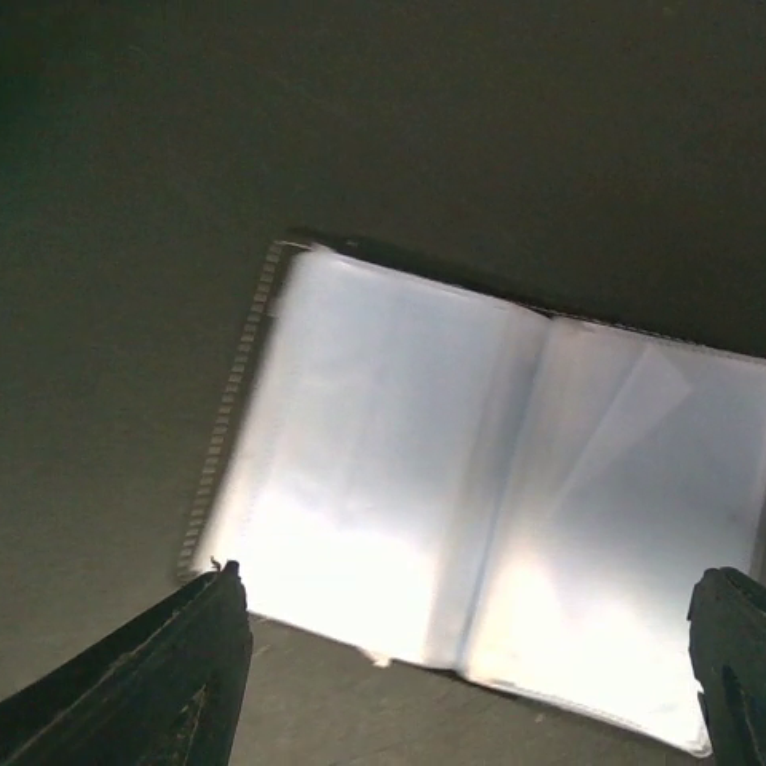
the holder at (508, 495) offset from fingertips along pointing direction: 0.066 m
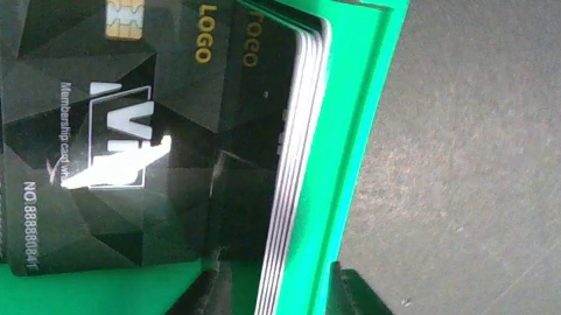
the green tray at (369, 83) offset from fingertips along pointing direction: 0.021 m
